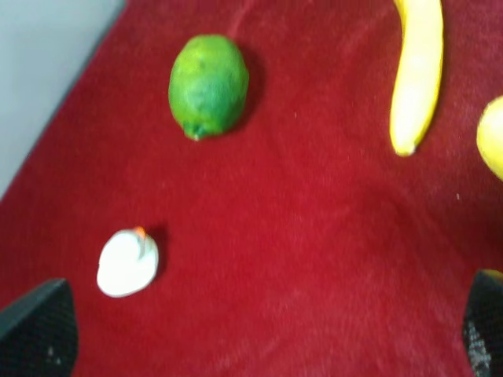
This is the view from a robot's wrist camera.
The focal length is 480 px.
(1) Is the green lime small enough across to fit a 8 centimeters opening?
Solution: Yes
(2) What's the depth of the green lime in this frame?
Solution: ~35.9 centimeters
